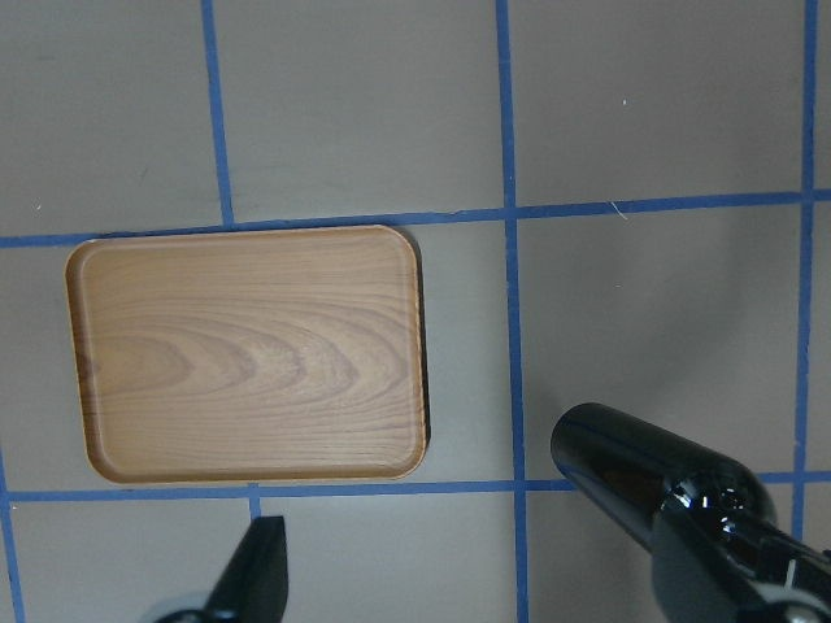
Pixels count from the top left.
Q1. Say how far the tool tip is from the tray at (255, 356). Reply in plain English.
A1. From the fingertips, the distance to the tray at (255, 356) comes to 408 mm.

